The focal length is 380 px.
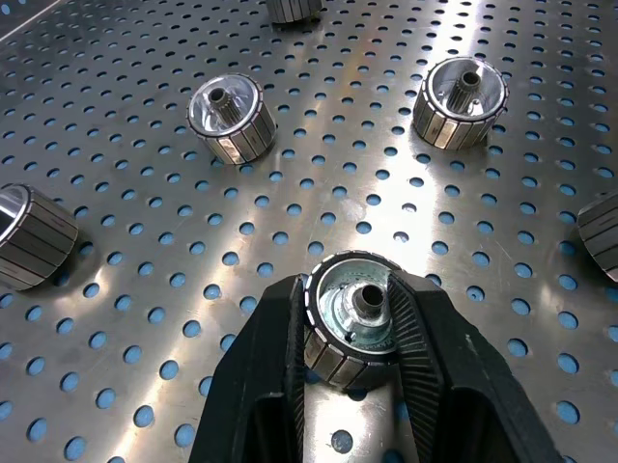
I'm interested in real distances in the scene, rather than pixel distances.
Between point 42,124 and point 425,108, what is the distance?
7.76 inches

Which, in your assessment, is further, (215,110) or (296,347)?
(215,110)

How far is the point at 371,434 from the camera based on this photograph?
10.9 cm

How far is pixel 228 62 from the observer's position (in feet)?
0.726

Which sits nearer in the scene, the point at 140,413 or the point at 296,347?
the point at 296,347

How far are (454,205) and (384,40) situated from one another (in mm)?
125

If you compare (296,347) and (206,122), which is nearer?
(296,347)

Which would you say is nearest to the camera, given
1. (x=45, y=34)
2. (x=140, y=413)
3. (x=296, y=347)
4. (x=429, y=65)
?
(x=296, y=347)

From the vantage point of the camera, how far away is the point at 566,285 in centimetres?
13.3

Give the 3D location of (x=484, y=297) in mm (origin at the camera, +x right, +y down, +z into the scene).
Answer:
(61, 22, 131)

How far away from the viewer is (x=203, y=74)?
218mm

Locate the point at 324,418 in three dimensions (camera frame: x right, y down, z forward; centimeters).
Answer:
(0.5, 5.4, 11.2)

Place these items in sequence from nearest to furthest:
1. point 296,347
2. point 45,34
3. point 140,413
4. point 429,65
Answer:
1. point 296,347
2. point 140,413
3. point 429,65
4. point 45,34

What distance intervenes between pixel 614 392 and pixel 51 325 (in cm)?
18.8

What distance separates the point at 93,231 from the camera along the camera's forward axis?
0.158m

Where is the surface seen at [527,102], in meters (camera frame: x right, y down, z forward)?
(0.109, -0.066, 0.186)

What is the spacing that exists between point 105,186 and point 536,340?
185 mm

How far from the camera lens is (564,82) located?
194 mm

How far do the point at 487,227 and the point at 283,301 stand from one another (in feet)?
0.326

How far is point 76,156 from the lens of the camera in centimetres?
18.5

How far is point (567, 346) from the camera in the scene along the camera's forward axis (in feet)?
0.397

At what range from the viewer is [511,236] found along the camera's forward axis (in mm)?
144
